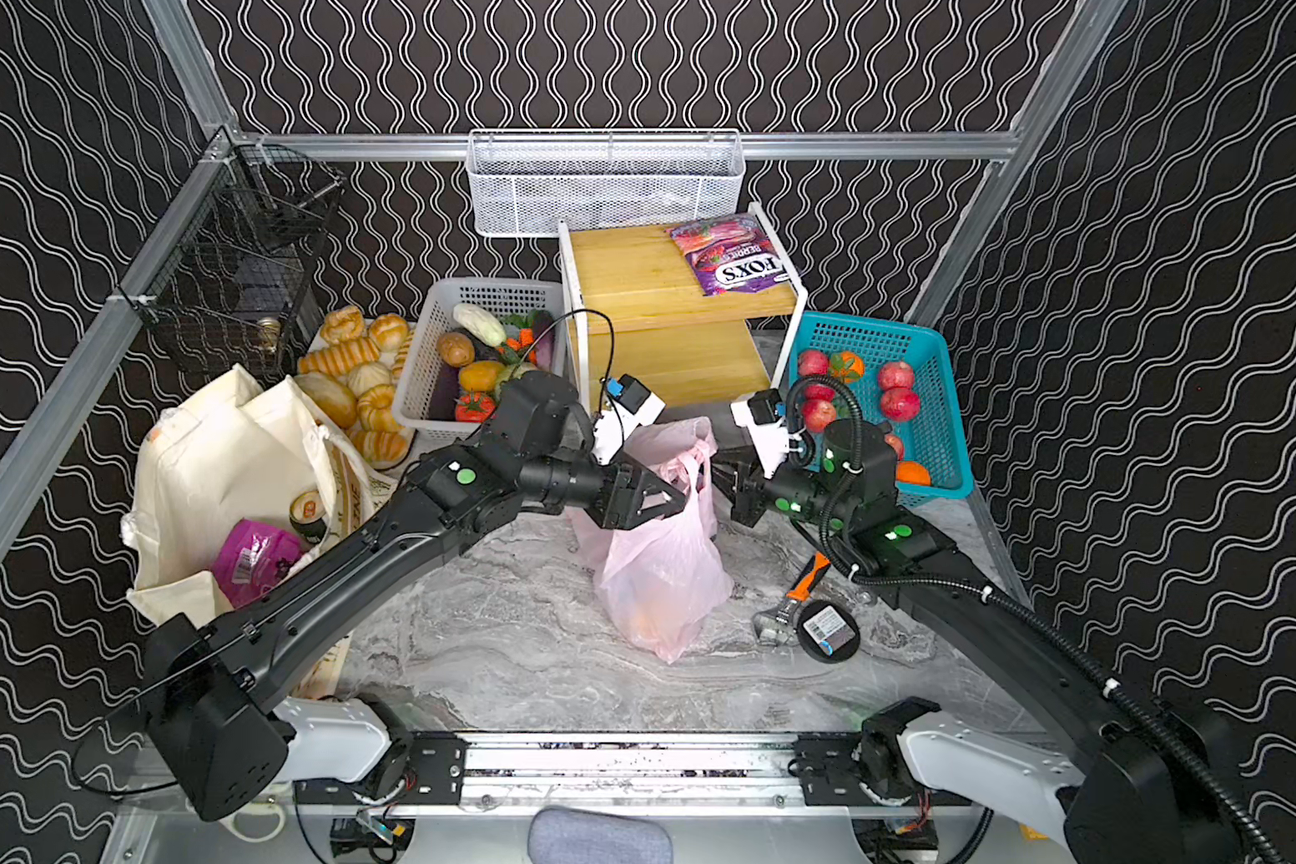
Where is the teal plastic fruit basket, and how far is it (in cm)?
(896, 376), 110.2 cm
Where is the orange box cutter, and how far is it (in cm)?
(804, 585), 90.1 cm
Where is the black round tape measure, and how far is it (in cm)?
(829, 634), 84.7 cm
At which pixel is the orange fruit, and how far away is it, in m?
(912, 472), 0.964 m
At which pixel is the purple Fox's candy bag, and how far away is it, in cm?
(728, 255), 81.8 cm
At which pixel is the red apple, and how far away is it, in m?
(899, 405), 1.056 m
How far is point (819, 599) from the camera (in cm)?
89.9
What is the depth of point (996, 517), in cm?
103.3
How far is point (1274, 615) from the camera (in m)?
0.585
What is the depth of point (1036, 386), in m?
0.917
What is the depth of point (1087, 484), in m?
0.815
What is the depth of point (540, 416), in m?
0.548
